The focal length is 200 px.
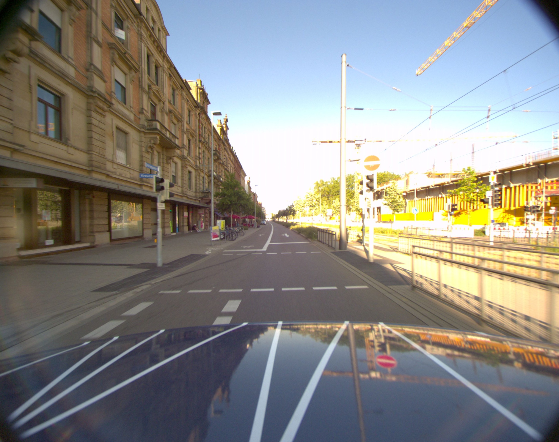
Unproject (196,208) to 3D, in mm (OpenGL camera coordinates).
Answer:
(-10876, 1890, -25495)

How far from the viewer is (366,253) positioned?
7.23 m

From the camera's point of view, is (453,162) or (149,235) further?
(453,162)

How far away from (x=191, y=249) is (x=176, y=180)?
12.0m

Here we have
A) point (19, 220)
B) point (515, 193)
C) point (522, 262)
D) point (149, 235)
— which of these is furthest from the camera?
point (515, 193)

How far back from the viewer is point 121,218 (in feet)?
42.0

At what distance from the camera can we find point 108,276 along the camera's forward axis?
20.0 feet

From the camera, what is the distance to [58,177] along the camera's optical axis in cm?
724

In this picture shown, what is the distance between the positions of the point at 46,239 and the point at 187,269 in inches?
371

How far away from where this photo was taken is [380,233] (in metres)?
21.4

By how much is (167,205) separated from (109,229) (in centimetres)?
676

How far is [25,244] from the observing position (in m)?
8.04

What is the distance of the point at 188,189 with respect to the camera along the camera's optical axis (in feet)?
76.1

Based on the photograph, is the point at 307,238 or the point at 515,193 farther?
the point at 515,193

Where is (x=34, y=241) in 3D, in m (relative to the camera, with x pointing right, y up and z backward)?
(-10.17, -0.76, -8.11)

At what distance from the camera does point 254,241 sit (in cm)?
1625

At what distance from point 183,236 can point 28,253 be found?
10986mm

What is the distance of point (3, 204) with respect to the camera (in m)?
7.02

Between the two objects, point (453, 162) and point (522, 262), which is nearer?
point (522, 262)

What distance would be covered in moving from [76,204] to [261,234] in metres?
16.9

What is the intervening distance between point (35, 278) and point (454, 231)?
2553 centimetres

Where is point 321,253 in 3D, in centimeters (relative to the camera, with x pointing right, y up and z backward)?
(186, -135, -888)

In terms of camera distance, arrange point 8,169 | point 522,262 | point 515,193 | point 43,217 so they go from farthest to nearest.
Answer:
point 515,193
point 43,217
point 522,262
point 8,169
